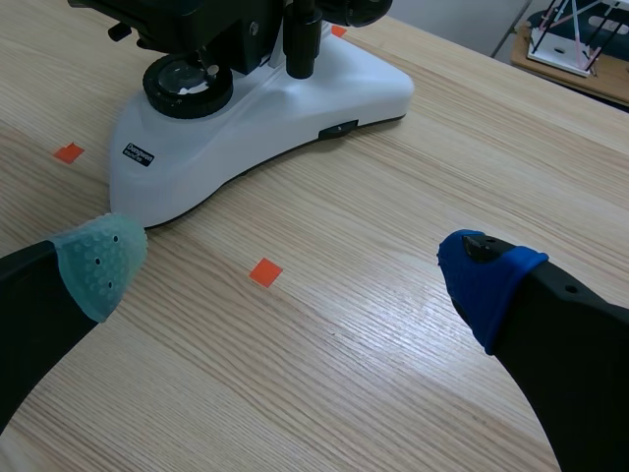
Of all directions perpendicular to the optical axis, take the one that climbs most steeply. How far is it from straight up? roughly 60°
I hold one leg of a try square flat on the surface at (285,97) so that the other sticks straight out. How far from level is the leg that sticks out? roughly 60°
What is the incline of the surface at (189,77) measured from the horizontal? roughly 3°
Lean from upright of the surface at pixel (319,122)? roughly 4°
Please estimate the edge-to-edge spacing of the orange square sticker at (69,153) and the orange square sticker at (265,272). roughly 19.7 cm
